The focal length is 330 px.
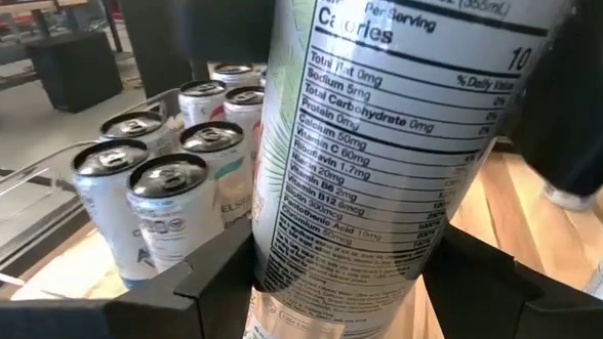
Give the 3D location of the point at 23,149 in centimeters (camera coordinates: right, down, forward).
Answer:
(-202.4, -14.8, 247.0)

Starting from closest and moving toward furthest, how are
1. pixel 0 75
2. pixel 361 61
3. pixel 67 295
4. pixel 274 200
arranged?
pixel 361 61, pixel 274 200, pixel 67 295, pixel 0 75

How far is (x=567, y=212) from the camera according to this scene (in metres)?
0.414

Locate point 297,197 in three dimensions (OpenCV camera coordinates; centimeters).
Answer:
(-0.1, 0.6, 7.2)

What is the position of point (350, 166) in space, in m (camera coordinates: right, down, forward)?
(0.009, -0.001, 0.064)

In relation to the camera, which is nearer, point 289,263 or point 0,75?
point 289,263

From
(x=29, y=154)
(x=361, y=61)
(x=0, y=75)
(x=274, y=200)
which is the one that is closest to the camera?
(x=361, y=61)

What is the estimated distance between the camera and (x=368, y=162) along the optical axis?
63 millimetres

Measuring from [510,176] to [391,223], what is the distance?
1.682 feet

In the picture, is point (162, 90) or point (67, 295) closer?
point (67, 295)

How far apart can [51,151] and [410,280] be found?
2.974m

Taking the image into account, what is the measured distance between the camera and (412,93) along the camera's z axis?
0.056m

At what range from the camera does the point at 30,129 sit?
2.726 metres

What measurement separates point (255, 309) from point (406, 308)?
259 millimetres

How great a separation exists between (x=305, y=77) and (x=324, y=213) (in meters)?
0.028

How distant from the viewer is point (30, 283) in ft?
1.152

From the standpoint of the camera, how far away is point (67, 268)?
1.200 ft

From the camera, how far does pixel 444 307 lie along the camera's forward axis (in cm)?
8.1

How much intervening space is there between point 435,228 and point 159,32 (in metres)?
2.811

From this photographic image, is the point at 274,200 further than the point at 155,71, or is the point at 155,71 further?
the point at 155,71

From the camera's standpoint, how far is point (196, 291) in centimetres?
6.1

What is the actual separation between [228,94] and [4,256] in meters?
0.299

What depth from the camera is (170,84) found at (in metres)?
2.660
